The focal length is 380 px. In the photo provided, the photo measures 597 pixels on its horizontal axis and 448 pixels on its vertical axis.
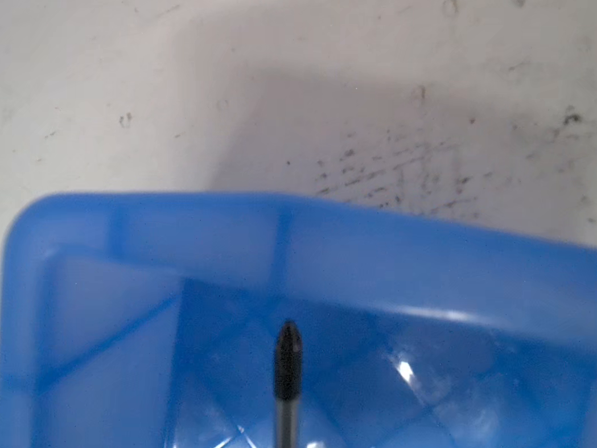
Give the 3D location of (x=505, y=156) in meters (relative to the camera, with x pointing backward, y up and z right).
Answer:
(-0.106, 0.016, 0.055)

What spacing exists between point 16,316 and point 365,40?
98 millimetres

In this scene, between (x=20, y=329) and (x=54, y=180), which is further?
(x=54, y=180)

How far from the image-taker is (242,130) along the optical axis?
10.8 centimetres

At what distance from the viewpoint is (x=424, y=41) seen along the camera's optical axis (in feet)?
0.346

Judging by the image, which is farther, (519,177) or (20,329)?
(519,177)

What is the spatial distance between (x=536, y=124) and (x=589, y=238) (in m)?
0.032

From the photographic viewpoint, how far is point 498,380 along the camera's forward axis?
0.107m

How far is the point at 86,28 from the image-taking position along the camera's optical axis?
0.108m

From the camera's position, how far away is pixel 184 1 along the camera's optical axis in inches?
4.20

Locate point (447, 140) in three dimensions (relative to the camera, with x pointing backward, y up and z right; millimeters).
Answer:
(-107, 21, 40)

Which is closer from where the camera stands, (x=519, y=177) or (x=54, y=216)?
(x=54, y=216)

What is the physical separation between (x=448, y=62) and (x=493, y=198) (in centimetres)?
3.6

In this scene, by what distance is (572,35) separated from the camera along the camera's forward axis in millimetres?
104

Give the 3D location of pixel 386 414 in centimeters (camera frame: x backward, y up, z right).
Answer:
(-10.9, -5.2, 2.5)

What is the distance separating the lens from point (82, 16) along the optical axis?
108 millimetres

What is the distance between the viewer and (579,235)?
10.7cm

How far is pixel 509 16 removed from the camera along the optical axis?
105 mm

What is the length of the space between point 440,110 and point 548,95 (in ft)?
0.090

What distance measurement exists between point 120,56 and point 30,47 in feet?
0.087

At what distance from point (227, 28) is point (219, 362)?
87 mm
